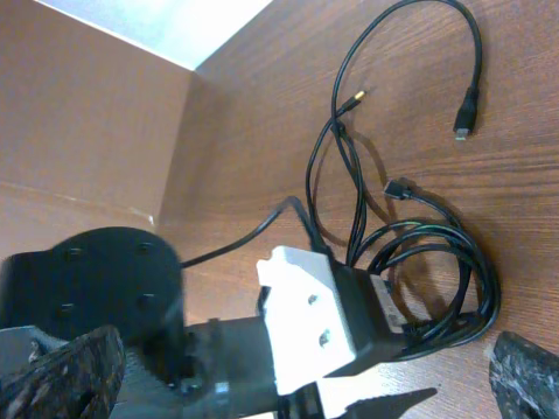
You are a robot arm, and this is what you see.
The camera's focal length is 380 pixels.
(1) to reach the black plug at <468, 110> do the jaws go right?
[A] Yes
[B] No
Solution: A
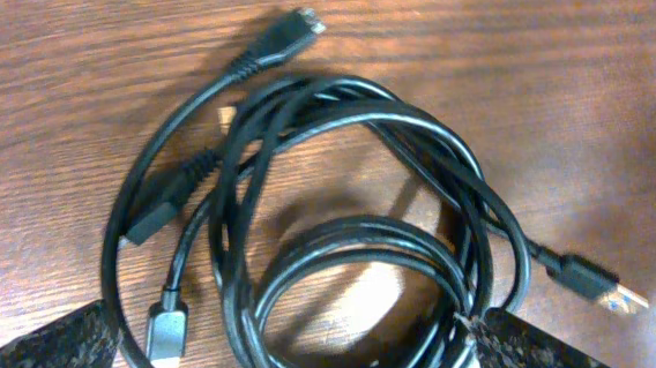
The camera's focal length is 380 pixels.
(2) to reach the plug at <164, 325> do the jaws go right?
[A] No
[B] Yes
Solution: A
